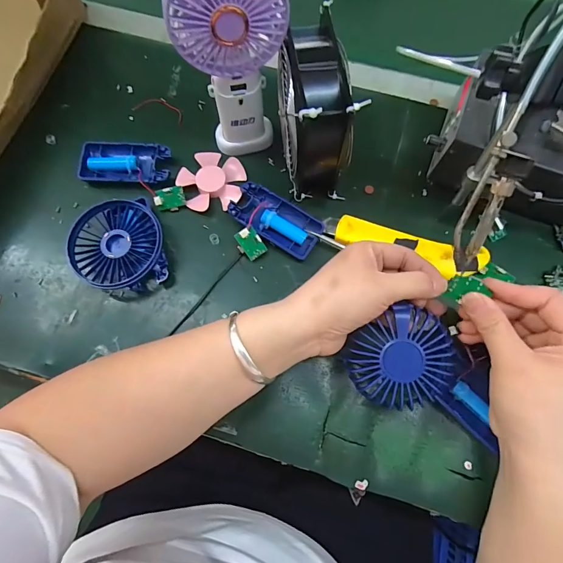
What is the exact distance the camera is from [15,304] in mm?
339

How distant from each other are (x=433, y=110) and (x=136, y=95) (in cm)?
34.7

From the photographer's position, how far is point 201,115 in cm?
39.9

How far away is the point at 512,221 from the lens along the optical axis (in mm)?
362

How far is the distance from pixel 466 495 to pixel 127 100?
1.727ft

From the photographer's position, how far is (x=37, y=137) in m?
0.378

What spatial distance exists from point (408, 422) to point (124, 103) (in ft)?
1.499

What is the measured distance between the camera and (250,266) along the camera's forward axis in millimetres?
350

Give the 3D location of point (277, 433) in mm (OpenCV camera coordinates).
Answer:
(-3, 135, 308)

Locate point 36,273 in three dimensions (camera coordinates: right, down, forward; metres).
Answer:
(-0.241, -0.008, 0.343)

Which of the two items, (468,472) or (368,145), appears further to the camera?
(368,145)

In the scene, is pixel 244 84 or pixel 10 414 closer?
pixel 10 414

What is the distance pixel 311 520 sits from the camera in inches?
17.86

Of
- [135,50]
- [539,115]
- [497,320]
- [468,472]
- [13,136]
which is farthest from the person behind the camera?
[135,50]

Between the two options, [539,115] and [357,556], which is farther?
[357,556]

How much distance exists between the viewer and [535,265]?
0.350m

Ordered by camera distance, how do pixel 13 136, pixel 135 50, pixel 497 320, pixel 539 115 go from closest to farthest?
1. pixel 539 115
2. pixel 497 320
3. pixel 13 136
4. pixel 135 50

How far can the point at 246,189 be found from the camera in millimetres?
356

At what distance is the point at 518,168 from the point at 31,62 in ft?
1.536

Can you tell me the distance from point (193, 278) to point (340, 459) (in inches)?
8.38

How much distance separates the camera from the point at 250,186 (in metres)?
0.355

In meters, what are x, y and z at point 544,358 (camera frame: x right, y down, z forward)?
(0.176, 0.051, 0.233)

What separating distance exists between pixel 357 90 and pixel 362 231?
189 mm
